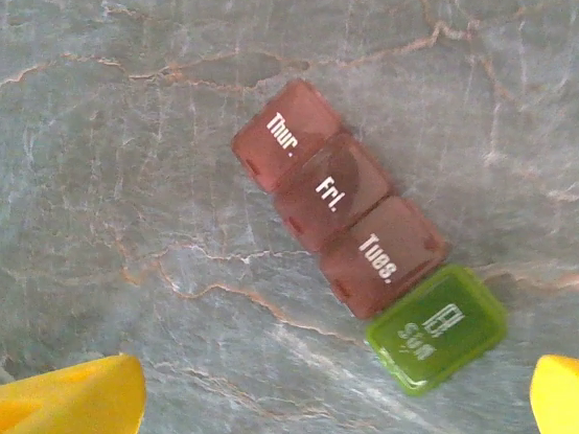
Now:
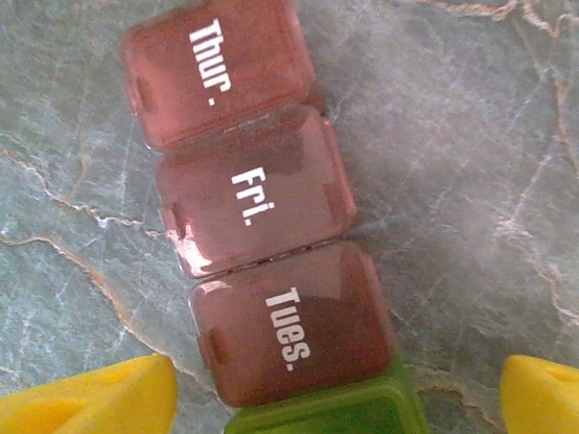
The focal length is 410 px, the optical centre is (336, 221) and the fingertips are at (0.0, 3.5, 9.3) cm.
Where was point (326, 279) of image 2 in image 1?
[389, 224]
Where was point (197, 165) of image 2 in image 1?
[294, 192]
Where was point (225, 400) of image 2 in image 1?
[358, 318]
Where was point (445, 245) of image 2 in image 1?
[458, 185]
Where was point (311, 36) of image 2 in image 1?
[330, 99]
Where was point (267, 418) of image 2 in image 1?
[386, 316]
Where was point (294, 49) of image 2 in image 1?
[323, 110]
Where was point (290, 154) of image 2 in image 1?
[342, 164]
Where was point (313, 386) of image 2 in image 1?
[406, 288]
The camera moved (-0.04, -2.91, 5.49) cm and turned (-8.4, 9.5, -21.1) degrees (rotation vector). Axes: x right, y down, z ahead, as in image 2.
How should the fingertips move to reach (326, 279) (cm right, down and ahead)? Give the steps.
Match in image 1: (389, 224)
Lens distortion: small
With the camera's turn undone = (389, 224) rotated by (8.4, -9.5, 21.1) degrees = (329, 171)
Shift in y = 171 − 279 = -108 px
Pixels from centre = 171 − 221 = -50 px
Depth = (focal length × move down − pixels from centre × move ahead) ÷ shift = (410 × (-2.91) − (-50) × 5.49) ÷ (-108) = (-1193.1 − (-274.5)) ÷ (-108) = -918.6 ÷ (-108) = 8.5 cm
Right of the camera = (x − centre x) × depth ÷ focal length = (326 − 336) × 8.5 ÷ 410 = -0.2 cm
Down from the camera = (y − centre y) × depth ÷ focal length = (279 − 221) × 8.5 ÷ 410 = 1.2 cm
Offset = (right, down, depth) − fingertips = (-0.2, 1.2, 8.5) − (0.0, 3.5, 9.3) = (-0.2, -2.3, -0.8) cm
Between the fingers? no
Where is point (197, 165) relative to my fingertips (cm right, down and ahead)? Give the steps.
Match in image 1: (294, 192)
Lens distortion: small
With the camera's turn undone = (294, 192) rotated by (8.4, -9.5, 21.1) degrees = (249, 103)
Shift in y = 103 − 165 = -62 px
Pixels from centre = 103 − 221 = -118 px
Depth = (focal length × move down − pixels from centre × move ahead) ÷ shift = (410 × (-2.91) − (-118) × 5.49) ÷ (-62) = (-1193.1 − (-647.82)) ÷ (-62) = -545.28 ÷ (-62) = 8.8 cm
Right of the camera = (x − centre x) × depth ÷ focal length = (197 − 336) × 8.8 ÷ 410 = -3.0 cm
Down from the camera = (y − centre y) × depth ÷ focal length = (165 − 221) × 8.8 ÷ 410 = -1.2 cm
Offset = (right, down, depth) − fingertips = (-3.0, -1.2, 8.8) − (0.0, 3.5, 9.3) = (-3.0, -4.7, -0.5) cm
Between the fingers? no
